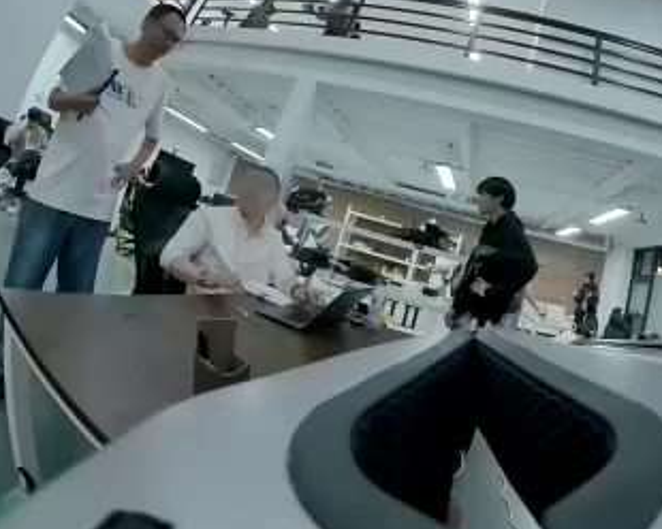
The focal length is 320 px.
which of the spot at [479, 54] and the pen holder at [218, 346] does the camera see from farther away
the spot at [479, 54]
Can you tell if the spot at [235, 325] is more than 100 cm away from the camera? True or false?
false
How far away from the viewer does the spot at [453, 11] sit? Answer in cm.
248.8 cm
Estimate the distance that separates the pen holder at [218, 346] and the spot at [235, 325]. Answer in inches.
2.2 in
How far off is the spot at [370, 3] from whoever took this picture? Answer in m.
2.878 m
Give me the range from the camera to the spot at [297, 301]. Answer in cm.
159.2 cm
